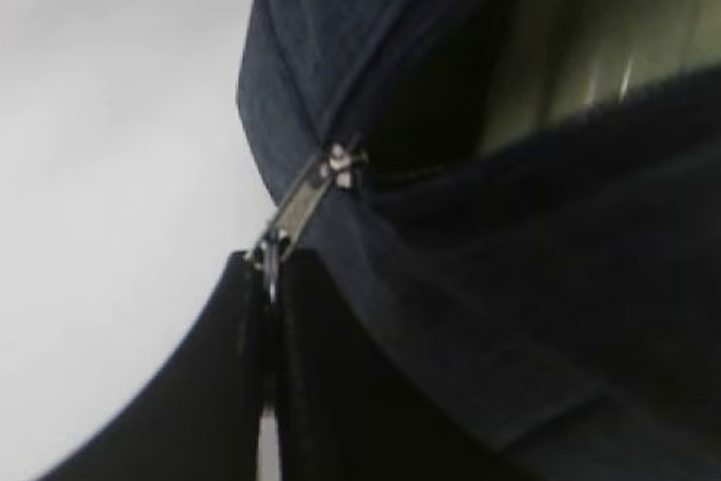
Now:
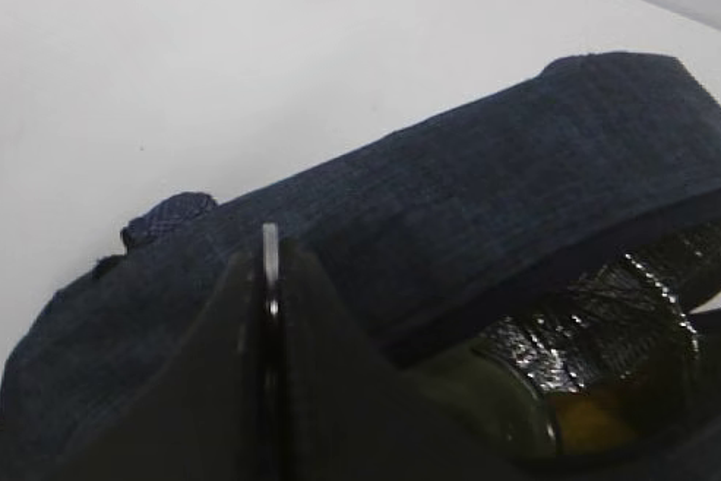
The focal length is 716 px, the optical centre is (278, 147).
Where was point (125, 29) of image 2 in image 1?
out of view
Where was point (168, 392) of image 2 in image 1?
on the gripper
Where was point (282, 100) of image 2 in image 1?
out of view
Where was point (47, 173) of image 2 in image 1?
out of view
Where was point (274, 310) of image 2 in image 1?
on the gripper
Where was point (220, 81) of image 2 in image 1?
out of view
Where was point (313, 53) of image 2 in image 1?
out of view
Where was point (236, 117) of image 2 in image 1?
out of view
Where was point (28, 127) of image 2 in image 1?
out of view
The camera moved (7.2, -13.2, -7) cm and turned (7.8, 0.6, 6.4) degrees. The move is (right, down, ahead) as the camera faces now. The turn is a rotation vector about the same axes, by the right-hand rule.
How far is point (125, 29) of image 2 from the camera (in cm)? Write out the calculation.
Match in image 1: out of view, so can't triangulate
Estimated depth ≈ 48.4 cm
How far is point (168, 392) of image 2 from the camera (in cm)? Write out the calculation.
Match in image 1: it moves with the camera, so can't triangulate
Estimated depth ≈ 7.8 cm
